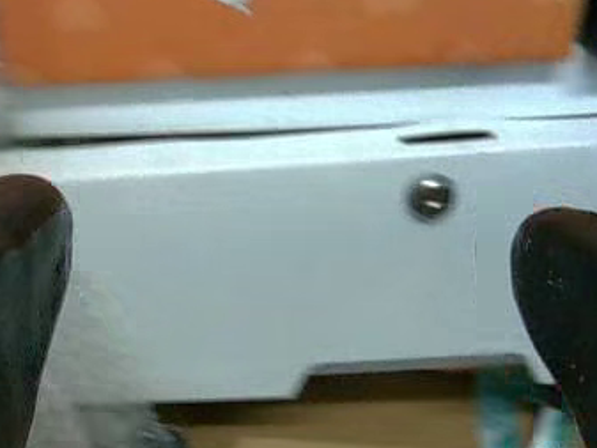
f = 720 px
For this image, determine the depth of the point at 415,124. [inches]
about 11.8 in
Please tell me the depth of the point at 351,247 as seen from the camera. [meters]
about 0.315 m
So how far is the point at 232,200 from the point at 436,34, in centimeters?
about 10.5 cm
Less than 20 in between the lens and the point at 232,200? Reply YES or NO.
YES
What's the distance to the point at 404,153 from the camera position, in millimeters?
about 294 mm
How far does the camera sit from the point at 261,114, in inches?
about 11.9 in
